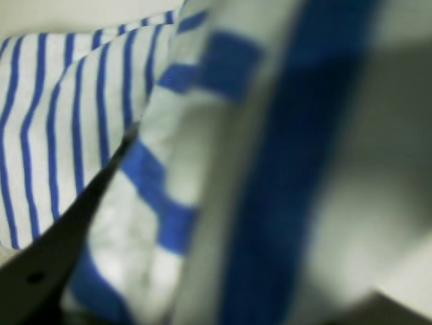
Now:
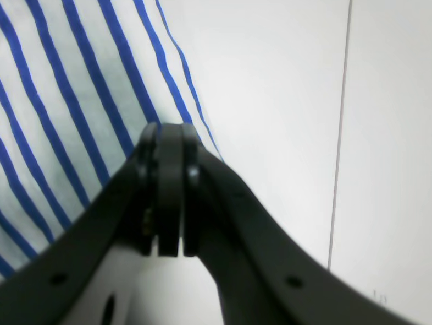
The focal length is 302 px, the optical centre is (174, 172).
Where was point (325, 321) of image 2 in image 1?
on the gripper
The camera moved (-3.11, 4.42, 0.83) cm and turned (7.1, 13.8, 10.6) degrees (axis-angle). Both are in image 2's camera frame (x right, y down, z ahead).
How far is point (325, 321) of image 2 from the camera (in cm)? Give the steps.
Match in image 1: it moves with the camera, so can't triangulate
Depth ≈ 4.9 cm
